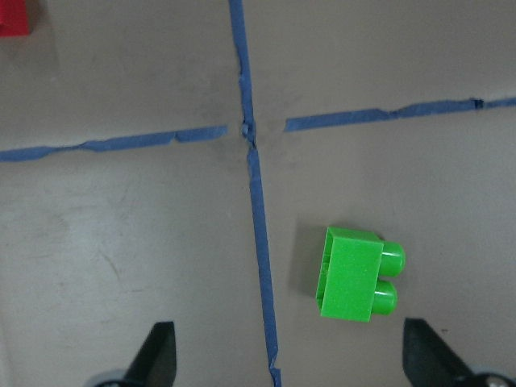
To grab the red block at column 13, row 14 from the side while staying clear of the green block at column 351, row 293, approach from its left or right side, camera's view?
Left.
Scanning the photo from the right edge inward, does the green block at column 351, row 293 show up later than the red block at column 13, row 14?
No.
